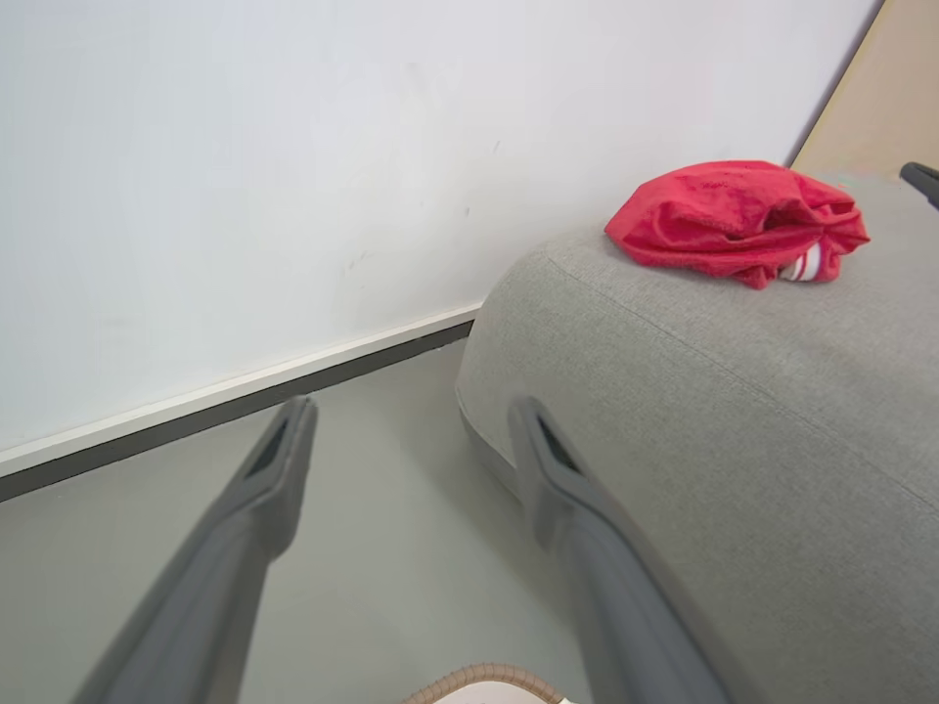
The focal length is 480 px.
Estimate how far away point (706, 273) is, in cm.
41.8
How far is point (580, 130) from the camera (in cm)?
75.1
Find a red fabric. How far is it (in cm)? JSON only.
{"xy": [724, 218], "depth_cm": 39.2}
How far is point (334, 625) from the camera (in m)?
0.497
